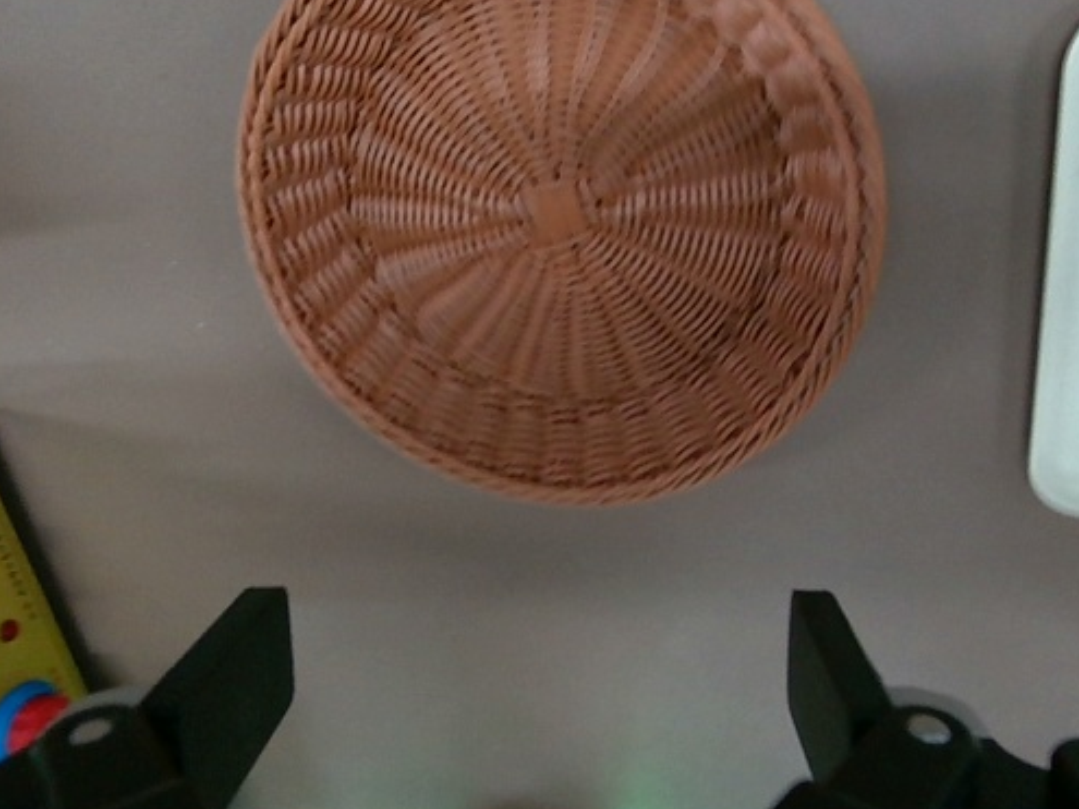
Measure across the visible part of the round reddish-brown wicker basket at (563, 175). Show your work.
Physical size: about 28.4 cm
Edge pixels: (240, 185), (881, 185)
Size in pixels = 881 - 240 = 641 px
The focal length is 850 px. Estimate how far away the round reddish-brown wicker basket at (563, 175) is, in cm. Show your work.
Distance = focal length * physical size / size in pixels = 850 * 28.4 / 641 = 37.7 cm
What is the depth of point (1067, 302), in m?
0.415
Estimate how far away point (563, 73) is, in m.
0.390
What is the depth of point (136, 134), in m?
0.445
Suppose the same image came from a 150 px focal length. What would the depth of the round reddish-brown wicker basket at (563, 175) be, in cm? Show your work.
Distance = focal length * physical size / size in pixels = 150 * 28.4 / 641 = 6.6 cm
